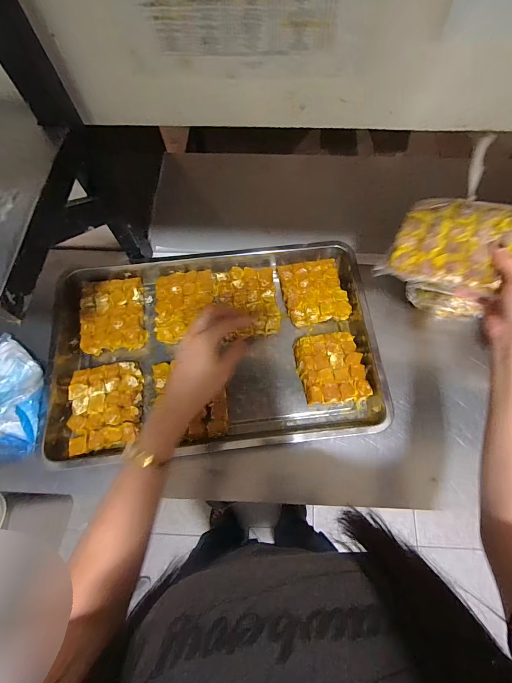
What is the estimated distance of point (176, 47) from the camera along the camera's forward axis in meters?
0.40

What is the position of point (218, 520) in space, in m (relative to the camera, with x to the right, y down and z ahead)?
(-0.143, 0.698, 1.196)

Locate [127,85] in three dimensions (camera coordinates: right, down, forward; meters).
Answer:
(-0.169, -0.335, 0.442)

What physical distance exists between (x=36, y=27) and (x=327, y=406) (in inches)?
25.14

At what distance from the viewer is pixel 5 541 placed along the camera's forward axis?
0.89 m

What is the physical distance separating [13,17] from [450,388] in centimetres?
75.9

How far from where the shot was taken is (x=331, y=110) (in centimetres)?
45.1

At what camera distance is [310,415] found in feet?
1.87

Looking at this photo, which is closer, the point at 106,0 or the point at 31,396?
the point at 106,0

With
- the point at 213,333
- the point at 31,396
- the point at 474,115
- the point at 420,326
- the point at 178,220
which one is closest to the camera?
the point at 213,333

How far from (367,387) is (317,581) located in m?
0.36

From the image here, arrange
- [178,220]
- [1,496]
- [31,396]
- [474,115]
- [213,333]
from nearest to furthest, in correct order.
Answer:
[213,333] < [474,115] < [31,396] < [178,220] < [1,496]

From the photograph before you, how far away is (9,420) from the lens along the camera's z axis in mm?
550

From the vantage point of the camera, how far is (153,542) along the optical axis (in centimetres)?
94.3

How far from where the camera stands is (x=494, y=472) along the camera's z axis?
0.34 metres

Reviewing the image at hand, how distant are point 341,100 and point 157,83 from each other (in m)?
0.24

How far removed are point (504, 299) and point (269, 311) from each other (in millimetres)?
362

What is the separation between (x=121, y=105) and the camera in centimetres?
46.1

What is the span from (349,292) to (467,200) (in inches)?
9.76

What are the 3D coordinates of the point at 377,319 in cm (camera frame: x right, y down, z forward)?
(24.7, -4.2, 63.0)

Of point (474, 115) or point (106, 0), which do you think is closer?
point (106, 0)

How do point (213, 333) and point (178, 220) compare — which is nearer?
point (213, 333)

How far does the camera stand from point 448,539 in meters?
0.47
